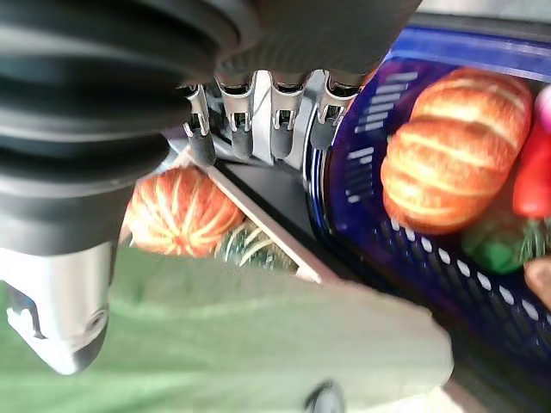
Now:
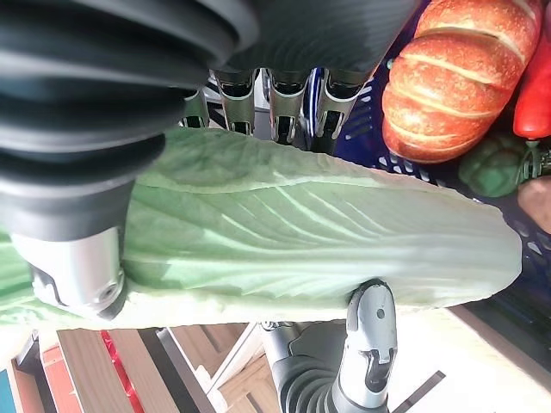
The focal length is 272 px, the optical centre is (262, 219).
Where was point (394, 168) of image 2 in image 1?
[396, 234]
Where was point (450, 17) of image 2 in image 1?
[442, 105]
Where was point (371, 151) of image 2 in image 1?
[373, 215]
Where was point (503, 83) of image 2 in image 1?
[496, 166]
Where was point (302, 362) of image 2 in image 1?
out of view
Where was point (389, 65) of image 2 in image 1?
[388, 140]
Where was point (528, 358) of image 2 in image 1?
out of view
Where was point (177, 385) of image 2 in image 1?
out of view
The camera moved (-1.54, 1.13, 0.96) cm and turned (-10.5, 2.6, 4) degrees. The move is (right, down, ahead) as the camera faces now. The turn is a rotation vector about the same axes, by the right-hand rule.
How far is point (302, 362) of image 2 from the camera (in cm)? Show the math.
In image 1: out of view, so can't triangulate
Depth by eye ≈ 16.5 cm
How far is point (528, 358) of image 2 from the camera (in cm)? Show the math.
In image 1: out of view, so can't triangulate
Depth by eye ≈ 26.7 cm
